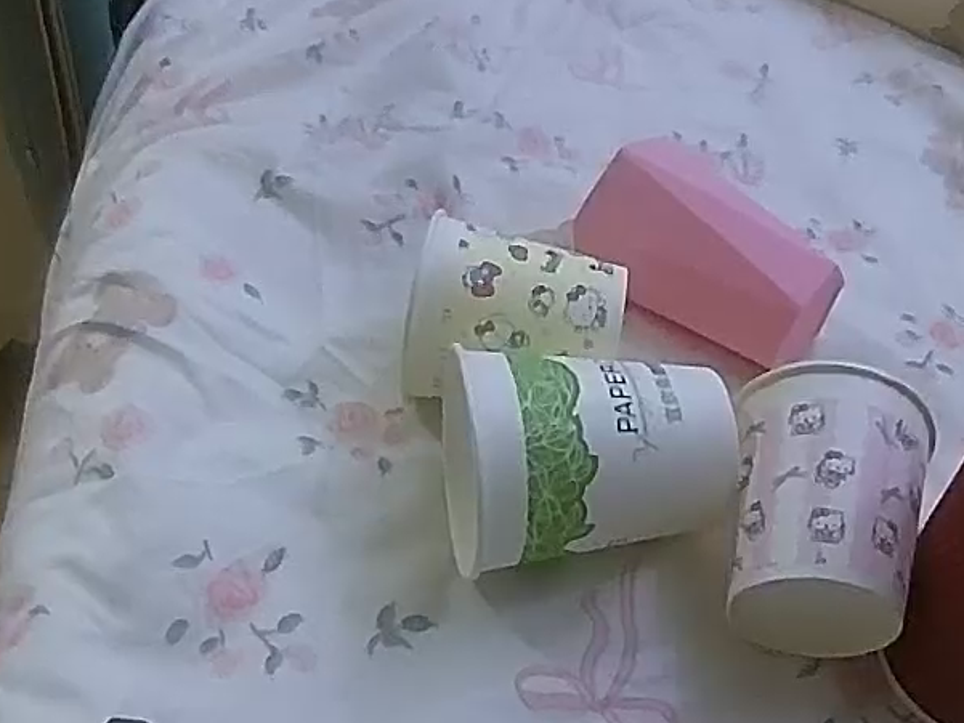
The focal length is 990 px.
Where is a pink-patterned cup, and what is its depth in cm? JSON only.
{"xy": [818, 513], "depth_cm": 27.3}
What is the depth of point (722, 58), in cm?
56.8
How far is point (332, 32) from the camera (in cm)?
53.0
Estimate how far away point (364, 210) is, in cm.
43.0
